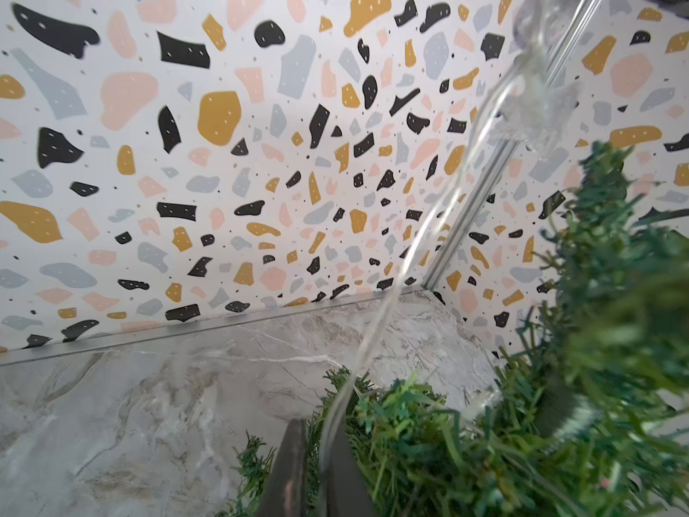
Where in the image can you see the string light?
(537, 104)

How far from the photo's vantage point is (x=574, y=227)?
0.334 ft

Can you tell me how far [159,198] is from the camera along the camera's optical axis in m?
0.377

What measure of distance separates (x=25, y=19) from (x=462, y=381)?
0.768 metres

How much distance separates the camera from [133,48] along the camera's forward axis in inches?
11.40

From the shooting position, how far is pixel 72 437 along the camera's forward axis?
1.025 ft

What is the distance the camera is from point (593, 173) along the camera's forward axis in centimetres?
10.3

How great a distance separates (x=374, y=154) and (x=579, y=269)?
48.2 centimetres

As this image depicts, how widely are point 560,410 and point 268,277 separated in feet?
1.692

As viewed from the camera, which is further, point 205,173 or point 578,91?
point 578,91

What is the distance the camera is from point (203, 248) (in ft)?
1.485

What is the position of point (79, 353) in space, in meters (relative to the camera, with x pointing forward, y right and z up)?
(0.398, -0.402, -0.134)

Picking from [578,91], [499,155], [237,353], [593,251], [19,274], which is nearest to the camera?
[593,251]

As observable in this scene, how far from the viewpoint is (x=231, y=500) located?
323 millimetres

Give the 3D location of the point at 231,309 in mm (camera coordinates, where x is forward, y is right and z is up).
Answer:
(554, -228, -95)

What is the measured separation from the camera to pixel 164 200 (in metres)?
0.383

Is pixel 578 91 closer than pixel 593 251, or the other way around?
pixel 593 251

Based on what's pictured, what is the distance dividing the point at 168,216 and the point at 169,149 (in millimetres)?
90
